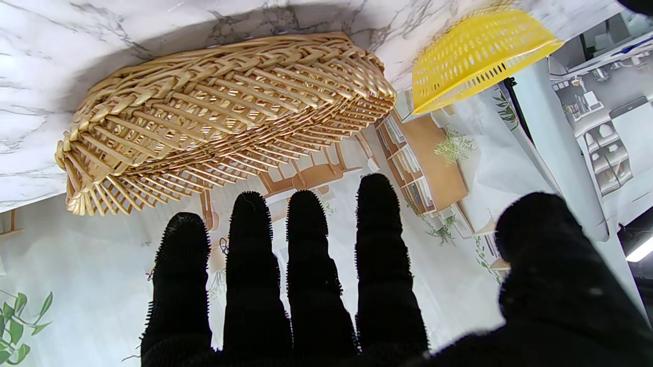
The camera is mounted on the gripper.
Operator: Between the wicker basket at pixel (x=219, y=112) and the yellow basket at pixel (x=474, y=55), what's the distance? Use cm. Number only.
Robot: 29.5
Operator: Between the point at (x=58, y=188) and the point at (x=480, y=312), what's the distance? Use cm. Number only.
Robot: 112.6
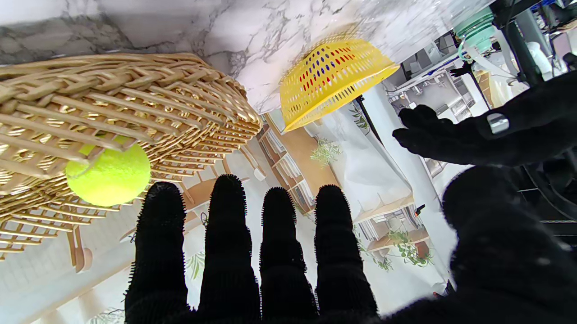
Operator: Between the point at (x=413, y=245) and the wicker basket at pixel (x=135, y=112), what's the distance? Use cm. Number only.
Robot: 134.6
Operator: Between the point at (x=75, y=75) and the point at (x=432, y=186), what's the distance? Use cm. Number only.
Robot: 228.2
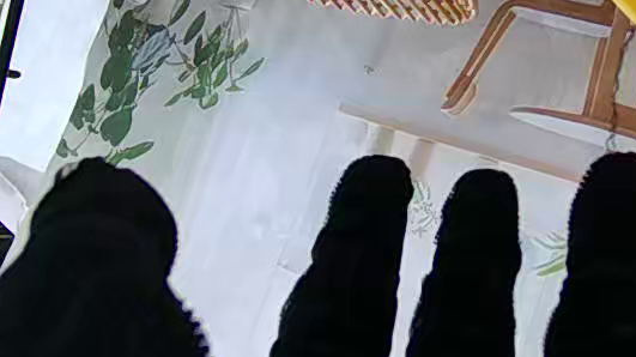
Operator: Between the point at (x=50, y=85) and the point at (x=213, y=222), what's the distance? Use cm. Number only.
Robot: 56.9
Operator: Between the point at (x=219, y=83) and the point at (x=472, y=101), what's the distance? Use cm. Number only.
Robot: 40.1
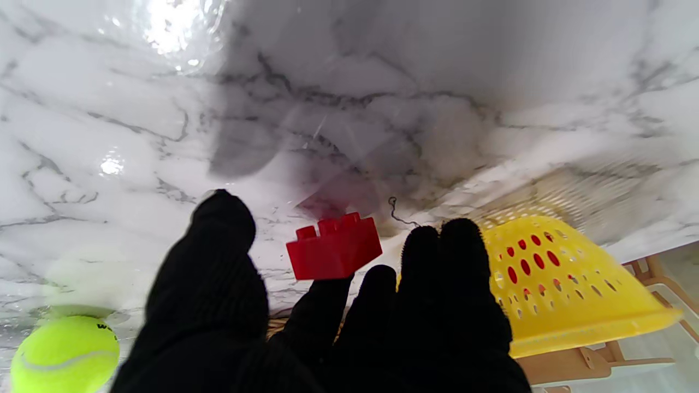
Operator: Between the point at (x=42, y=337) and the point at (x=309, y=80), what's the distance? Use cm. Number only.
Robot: 27.5
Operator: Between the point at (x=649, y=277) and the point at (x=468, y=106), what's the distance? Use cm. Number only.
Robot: 69.4
